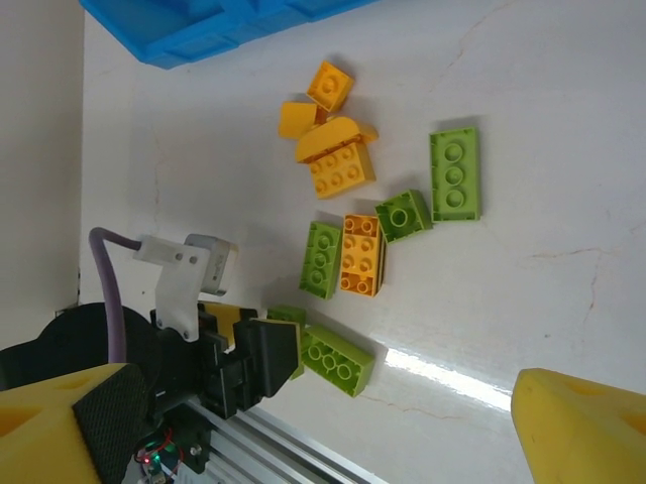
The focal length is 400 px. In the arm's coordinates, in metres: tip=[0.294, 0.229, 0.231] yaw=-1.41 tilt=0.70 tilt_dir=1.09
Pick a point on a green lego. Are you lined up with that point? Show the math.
Green lego: pixel (454, 148)
Going straight down, the gripper lands at: (500, 272)
Error right in the picture ≈ -0.031 m
Error up in the picture ≈ 0.086 m
Picture right, in the arm's axes = (cos(yaw), sin(yaw)) = (cos(-1.41), sin(-1.41)) = (0.160, -0.987)
Picture up, in the arm's axes = (-sin(yaw), cos(yaw)) = (0.987, 0.160)
Move = error right × picture right + error up × picture up = -0.031 × (0.160, -0.987) + 0.086 × (0.987, 0.160) = (0.080, 0.044) m
New position = tip + move = (0.294, 0.229) + (0.080, 0.044) = (0.374, 0.273) m
Length of the move = √(0.080² + 0.044²) = 0.091 m
Lined up (within 0.02 m)? 0.091 ≥ 0.02, so no
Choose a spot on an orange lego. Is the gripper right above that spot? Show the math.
Orange lego: pixel (364, 247)
Going straight down, the gripper lands at: (500, 272)
Error right in the picture ≈ -0.096 m
Error up in the picture ≈ 0.015 m
Picture right, in the arm's axes = (cos(yaw), sin(yaw)) = (cos(-1.41), sin(-1.41)) = (0.160, -0.987)
Picture up, in the arm's axes = (-sin(yaw), cos(yaw)) = (0.987, 0.160)
Move = error right × picture right + error up × picture up = -0.096 × (0.160, -0.987) + 0.015 × (0.987, 0.160) = (-0.001, 0.097) m
New position = tip + move = (0.294, 0.229) + (-0.001, 0.097) = (0.293, 0.326) m
Length of the move = √((-0.001)² + 0.097²) = 0.097 m
Lined up (within 0.02 m)? 0.097 ≥ 0.02, so no
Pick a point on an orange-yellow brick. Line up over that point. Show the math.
Orange-yellow brick: pixel (344, 168)
Going straight down, the gripper lands at: (500, 272)
Error right in the picture ≈ -0.113 m
Error up in the picture ≈ 0.076 m
Picture right, in the arm's axes = (cos(yaw), sin(yaw)) = (cos(-1.41), sin(-1.41)) = (0.160, -0.987)
Picture up, in the arm's axes = (-sin(yaw), cos(yaw)) = (0.987, 0.160)
Move = error right × picture right + error up × picture up = -0.113 × (0.160, -0.987) + 0.076 × (0.987, 0.160) = (0.057, 0.124) m
New position = tip + move = (0.294, 0.229) + (0.057, 0.124) = (0.351, 0.353) m
Length of the move = √(0.057² + 0.124²) = 0.136 m
Already lined up (within 0.02 m)? 0.136 ≥ 0.02, so no
